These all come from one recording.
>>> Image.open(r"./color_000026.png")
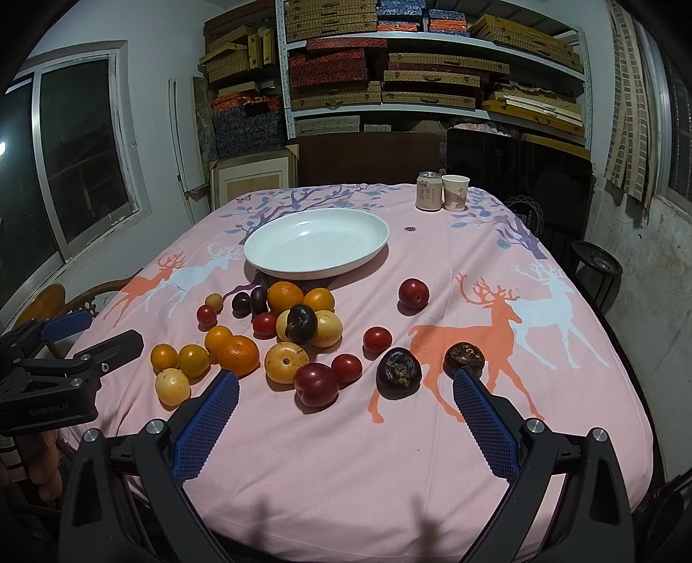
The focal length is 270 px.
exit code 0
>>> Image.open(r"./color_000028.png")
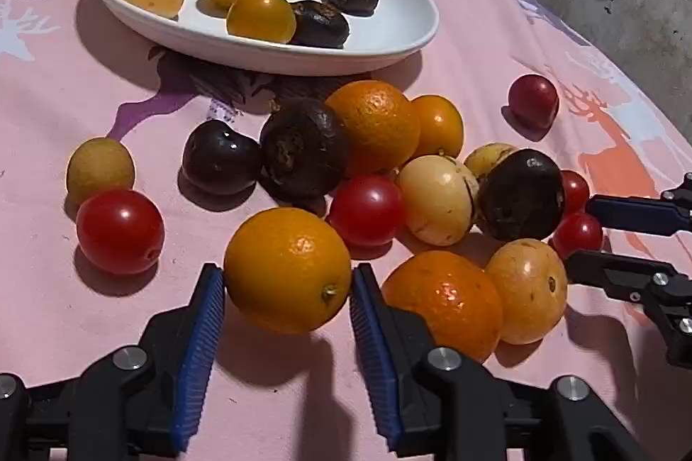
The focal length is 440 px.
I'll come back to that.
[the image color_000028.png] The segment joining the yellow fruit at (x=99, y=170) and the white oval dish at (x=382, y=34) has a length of 23 cm.
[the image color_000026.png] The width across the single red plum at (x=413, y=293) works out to 4 cm.
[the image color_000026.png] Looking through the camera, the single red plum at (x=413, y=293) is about 32 cm away.
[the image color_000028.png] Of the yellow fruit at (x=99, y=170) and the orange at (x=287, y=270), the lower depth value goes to the orange.
